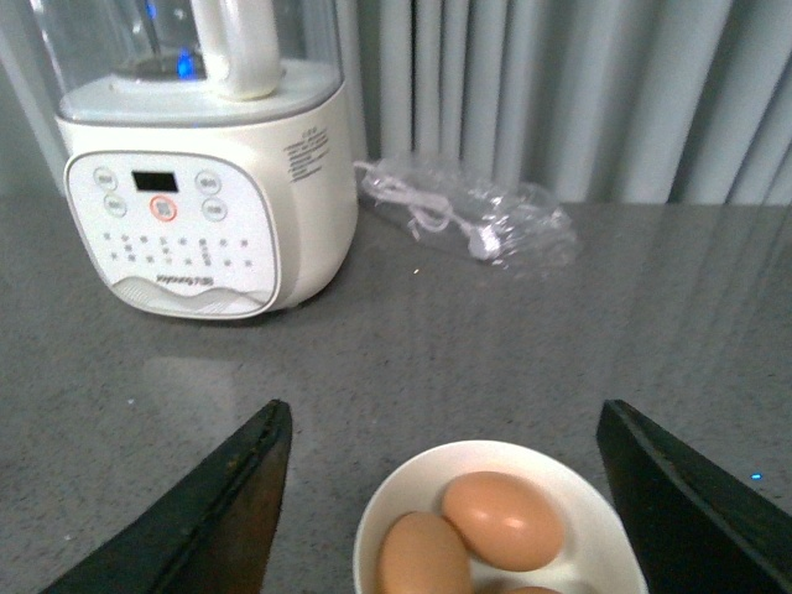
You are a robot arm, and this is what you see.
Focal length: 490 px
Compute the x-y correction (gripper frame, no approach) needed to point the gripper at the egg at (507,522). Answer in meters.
0.043 meters right and 0.130 meters down

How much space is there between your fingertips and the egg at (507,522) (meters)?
0.153 meters

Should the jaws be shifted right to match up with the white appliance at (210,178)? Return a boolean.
False

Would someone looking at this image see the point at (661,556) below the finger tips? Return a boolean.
True

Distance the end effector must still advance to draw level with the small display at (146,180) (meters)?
0.247 meters

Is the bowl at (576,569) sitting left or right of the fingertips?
Right

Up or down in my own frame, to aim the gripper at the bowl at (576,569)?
Down

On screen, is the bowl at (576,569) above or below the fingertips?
Below

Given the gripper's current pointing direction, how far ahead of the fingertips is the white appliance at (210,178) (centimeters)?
24.1 centimeters

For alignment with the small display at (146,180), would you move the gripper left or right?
Left

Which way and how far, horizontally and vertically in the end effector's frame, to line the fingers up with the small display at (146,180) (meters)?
0.176 meters left and 0.022 meters down

